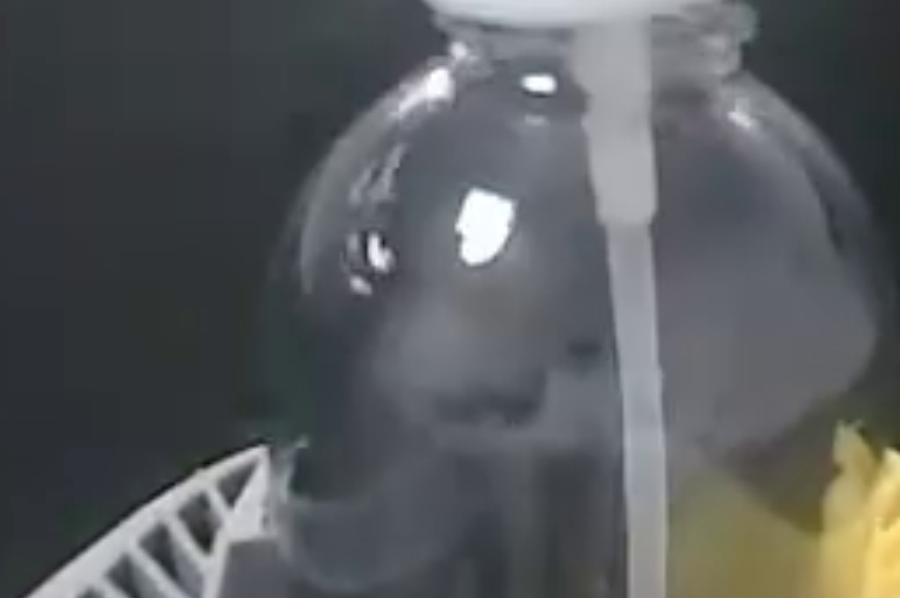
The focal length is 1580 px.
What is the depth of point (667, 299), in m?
0.10
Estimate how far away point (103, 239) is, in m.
0.35
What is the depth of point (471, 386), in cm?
9.6
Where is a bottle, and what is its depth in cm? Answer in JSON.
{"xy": [579, 337], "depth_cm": 9.5}
